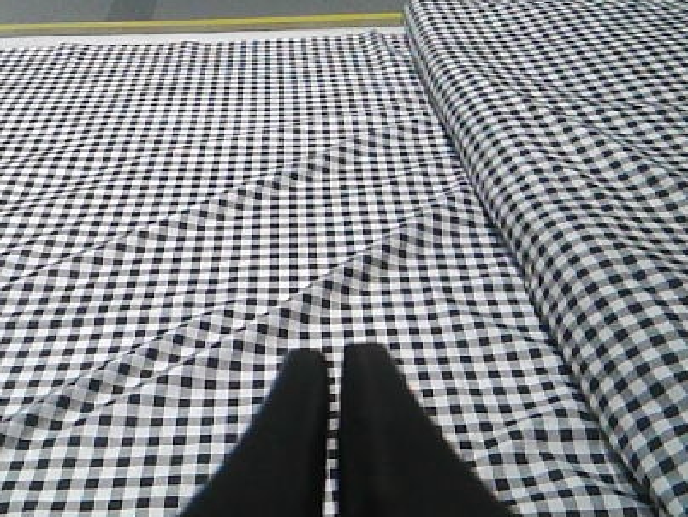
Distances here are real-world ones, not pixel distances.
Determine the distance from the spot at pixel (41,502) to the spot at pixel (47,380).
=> 137 mm
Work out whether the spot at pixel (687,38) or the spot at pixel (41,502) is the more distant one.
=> the spot at pixel (687,38)
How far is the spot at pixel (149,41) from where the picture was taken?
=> 1465 mm
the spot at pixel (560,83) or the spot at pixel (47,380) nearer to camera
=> the spot at pixel (47,380)
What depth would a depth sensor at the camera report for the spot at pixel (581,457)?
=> 677 mm
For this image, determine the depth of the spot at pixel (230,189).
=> 1029 mm
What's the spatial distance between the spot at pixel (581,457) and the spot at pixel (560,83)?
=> 575 mm
